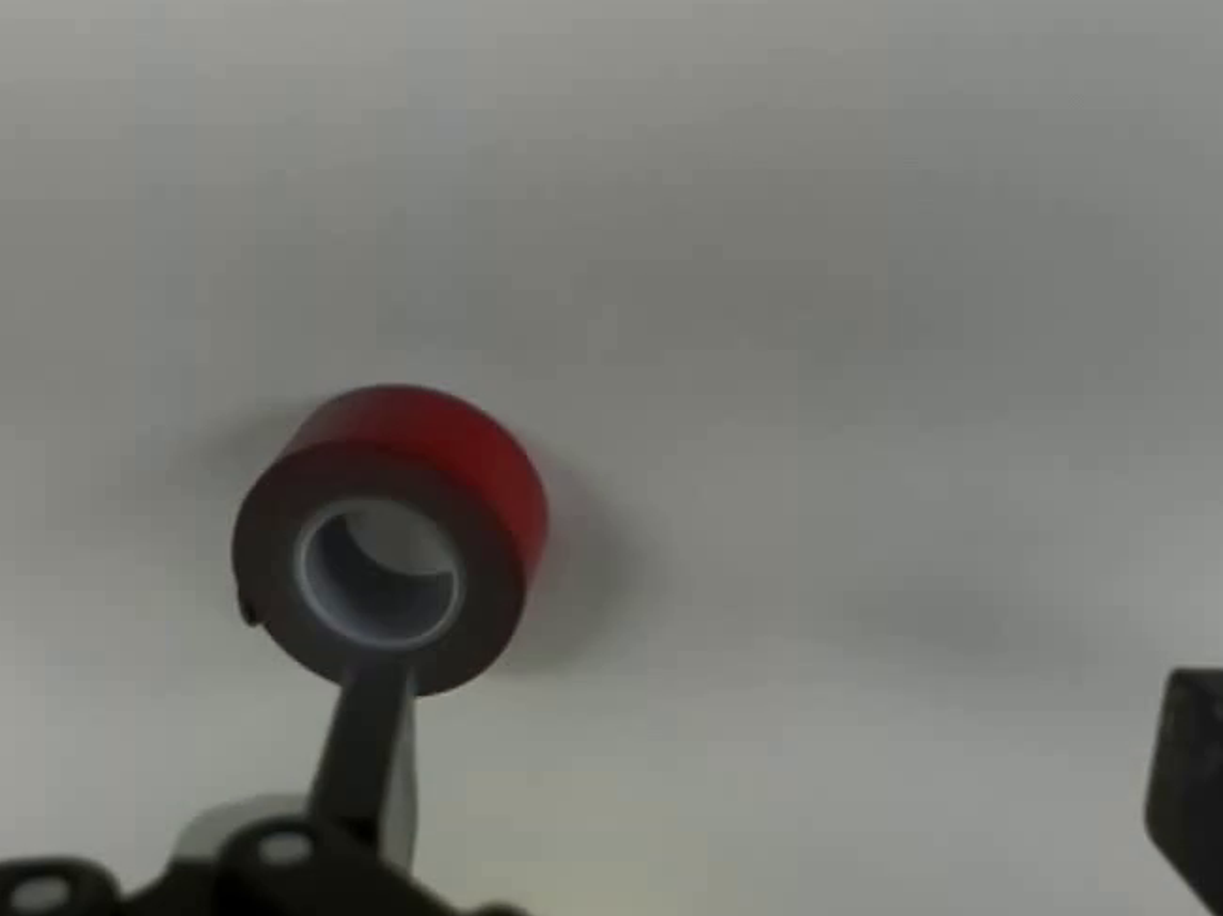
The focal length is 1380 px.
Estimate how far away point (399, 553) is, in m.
0.264
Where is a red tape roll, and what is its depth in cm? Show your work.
Position in the image: (422, 495)
Endpoints: (340, 680), (439, 392)
Size in the image = sqrt((439 - 340)^2 + (680 - 392)^2) = 305 px
Actual size: about 5.5 cm
Depth = focal length * actual size / size in the image = 1380 * 5.5 / 305 = 24.9 cm
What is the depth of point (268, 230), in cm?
23.9
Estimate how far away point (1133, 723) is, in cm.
25.8
